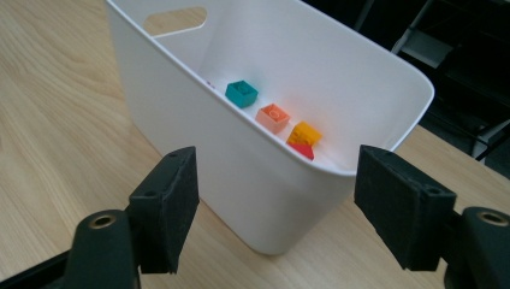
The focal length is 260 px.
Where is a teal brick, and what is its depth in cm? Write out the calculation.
Pixel: (241, 93)
Edges: (231, 83), (252, 104)
Span in the image = sqrt((252 - 231)^2 + (104 - 83)^2) = 30 px
Physical span: about 4.1 cm
Distance = focal length * physical span / span in the image = 260 * 4.1 / 30 = 35.5 cm
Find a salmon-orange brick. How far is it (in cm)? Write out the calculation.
Pixel: (272, 118)
Edges: (263, 108), (283, 128)
Span in the image = sqrt((283 - 263)^2 + (128 - 108)^2) = 28 px
Physical span: about 3.6 cm
Distance = focal length * physical span / span in the image = 260 * 3.6 / 28 = 33.4 cm
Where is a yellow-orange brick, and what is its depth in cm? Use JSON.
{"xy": [303, 133], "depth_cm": 31.0}
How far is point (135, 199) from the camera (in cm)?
6.5
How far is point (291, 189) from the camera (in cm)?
15.0
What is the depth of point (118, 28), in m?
0.196
